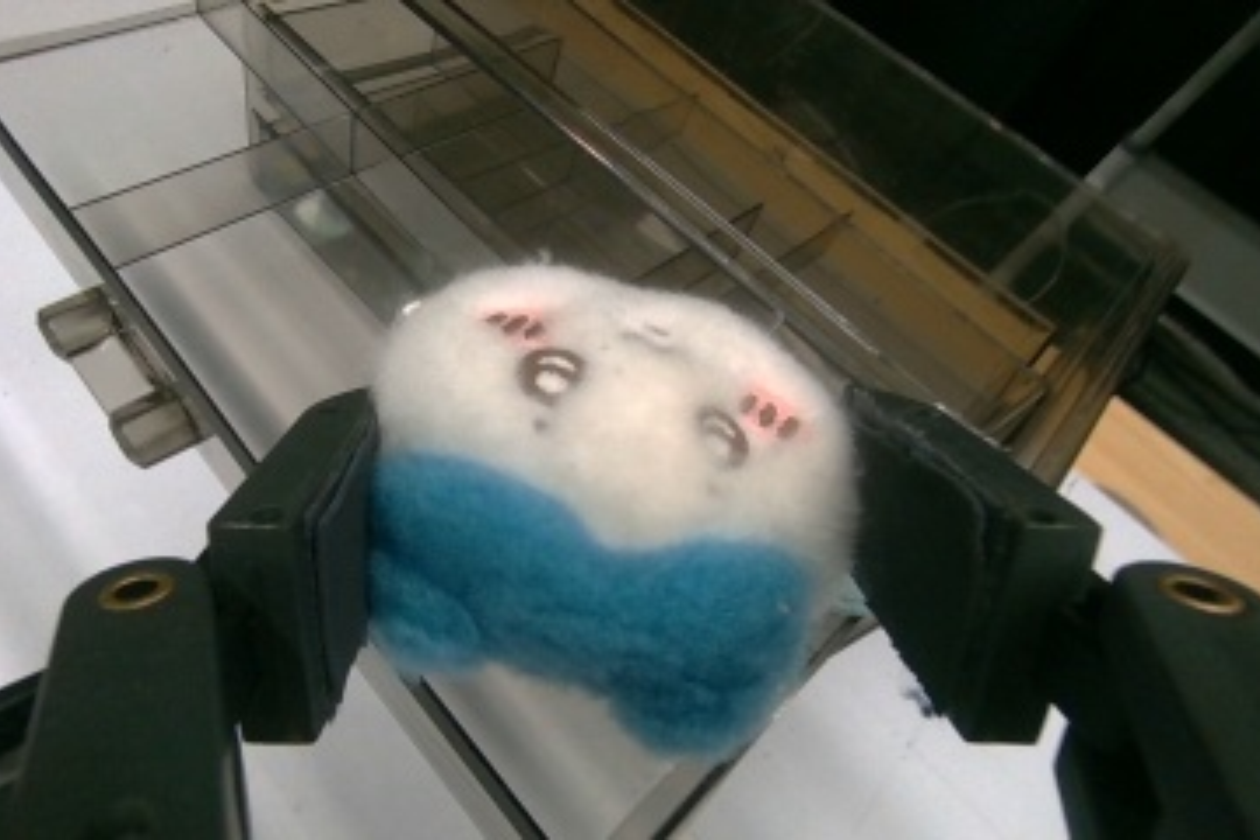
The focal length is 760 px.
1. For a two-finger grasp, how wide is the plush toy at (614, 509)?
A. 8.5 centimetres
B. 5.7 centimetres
B
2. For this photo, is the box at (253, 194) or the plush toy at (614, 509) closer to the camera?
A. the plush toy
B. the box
A
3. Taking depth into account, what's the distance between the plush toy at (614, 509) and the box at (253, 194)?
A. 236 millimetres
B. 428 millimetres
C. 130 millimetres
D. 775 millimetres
C
